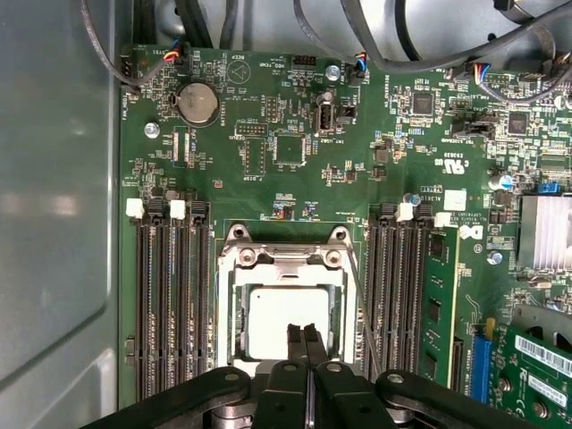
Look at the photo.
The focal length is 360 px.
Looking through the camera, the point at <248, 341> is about 191 millimetres away.
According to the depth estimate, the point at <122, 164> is 187 millimetres from the camera.
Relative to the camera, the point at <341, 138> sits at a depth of 197 millimetres.
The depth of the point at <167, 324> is 191 millimetres.
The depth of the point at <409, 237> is 198 millimetres.
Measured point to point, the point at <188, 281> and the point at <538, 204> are 200 millimetres apart.
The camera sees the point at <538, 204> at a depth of 198 millimetres.
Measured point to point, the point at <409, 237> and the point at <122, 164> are 161 millimetres apart.
